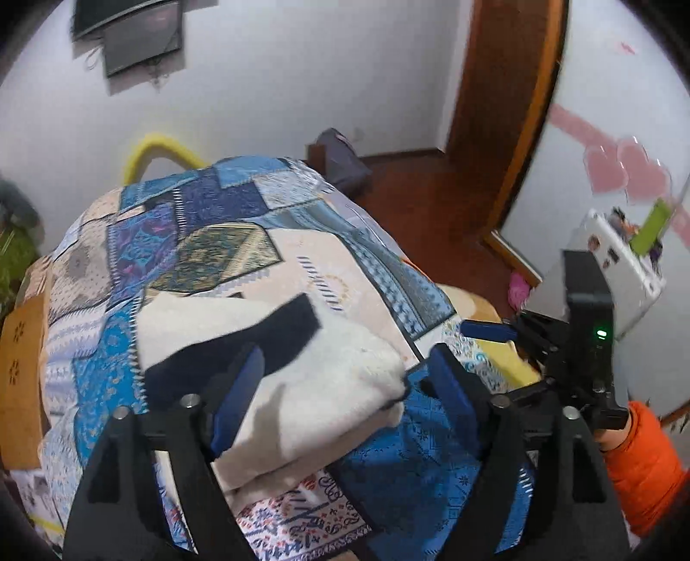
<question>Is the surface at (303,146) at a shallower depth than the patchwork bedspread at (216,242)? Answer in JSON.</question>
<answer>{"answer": false}</answer>
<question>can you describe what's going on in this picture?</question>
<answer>it's a bedroom seen from above a bed, with a pale and dark piece of fabric lying folded on a patterned cover. black gripper parts reach in from the bottom, and on the right there's another black device with a green light next to an orange sleeve. behind the bed there's a plain wall and an open doorway with a dark reddish floor.</answer>
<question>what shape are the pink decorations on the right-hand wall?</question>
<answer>they're heart shaped, with a pink band running by them.</answer>
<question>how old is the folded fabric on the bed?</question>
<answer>there's no way to tell its age from the photo.</answer>
